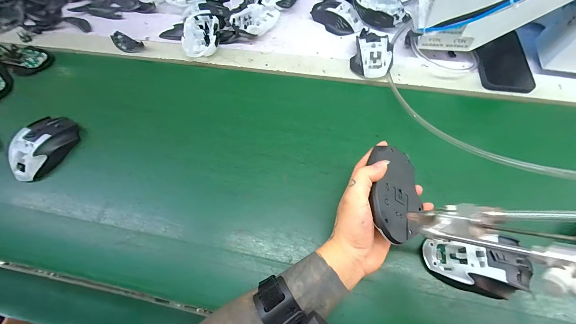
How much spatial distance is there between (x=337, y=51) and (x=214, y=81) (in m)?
0.251

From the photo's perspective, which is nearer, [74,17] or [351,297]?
[351,297]

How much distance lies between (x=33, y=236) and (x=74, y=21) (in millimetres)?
493

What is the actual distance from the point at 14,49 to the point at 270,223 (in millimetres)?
685

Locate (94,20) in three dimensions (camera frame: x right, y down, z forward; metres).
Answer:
(-0.450, -0.329, 0.580)

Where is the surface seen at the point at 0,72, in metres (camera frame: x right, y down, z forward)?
(-0.594, -0.185, 0.514)

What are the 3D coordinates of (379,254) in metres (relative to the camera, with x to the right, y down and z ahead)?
(0.100, 0.101, 0.273)

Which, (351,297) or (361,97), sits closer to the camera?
(351,297)

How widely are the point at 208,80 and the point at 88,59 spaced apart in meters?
0.270

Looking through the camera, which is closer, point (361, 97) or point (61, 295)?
point (61, 295)

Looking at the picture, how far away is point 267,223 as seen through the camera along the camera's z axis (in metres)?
0.355

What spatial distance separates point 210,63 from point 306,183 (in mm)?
318

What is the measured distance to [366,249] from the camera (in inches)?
10.06

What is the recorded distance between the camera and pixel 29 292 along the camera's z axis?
322mm

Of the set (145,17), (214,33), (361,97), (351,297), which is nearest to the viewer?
(351,297)

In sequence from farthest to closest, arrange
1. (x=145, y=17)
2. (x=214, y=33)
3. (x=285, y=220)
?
(x=145, y=17)
(x=214, y=33)
(x=285, y=220)

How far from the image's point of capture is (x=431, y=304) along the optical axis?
0.307 m

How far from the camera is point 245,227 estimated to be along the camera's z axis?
353mm

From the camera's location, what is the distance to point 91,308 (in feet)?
1.027

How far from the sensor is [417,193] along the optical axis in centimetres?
29.6

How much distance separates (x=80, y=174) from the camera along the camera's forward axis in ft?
1.347

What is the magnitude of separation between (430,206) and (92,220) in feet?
1.516

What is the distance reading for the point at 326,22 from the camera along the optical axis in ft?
1.736
